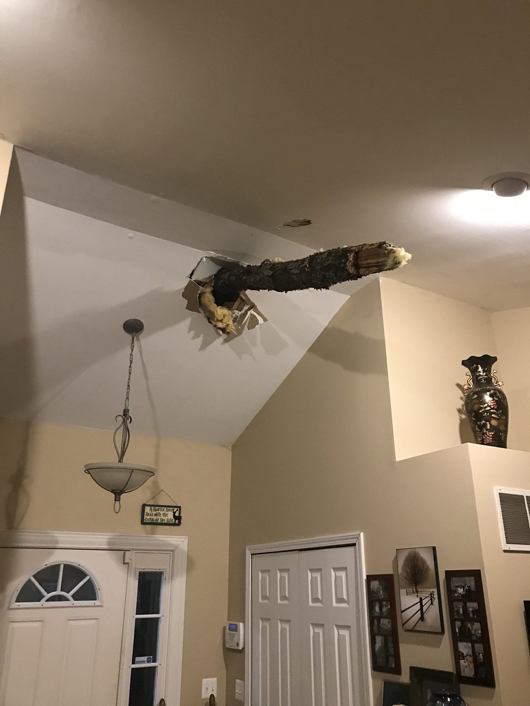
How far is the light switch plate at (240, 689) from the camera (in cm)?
377.5
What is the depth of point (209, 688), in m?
3.889
